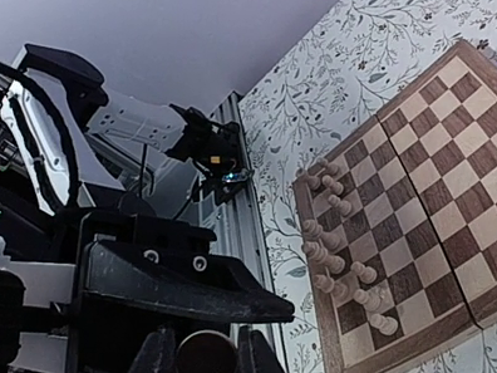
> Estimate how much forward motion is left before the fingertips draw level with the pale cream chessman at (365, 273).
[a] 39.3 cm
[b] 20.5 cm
[b]
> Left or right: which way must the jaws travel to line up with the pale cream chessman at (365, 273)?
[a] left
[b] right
[b]
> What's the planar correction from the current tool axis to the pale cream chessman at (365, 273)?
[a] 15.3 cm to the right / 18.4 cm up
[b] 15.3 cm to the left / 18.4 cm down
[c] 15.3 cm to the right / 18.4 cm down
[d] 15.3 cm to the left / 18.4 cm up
[c]
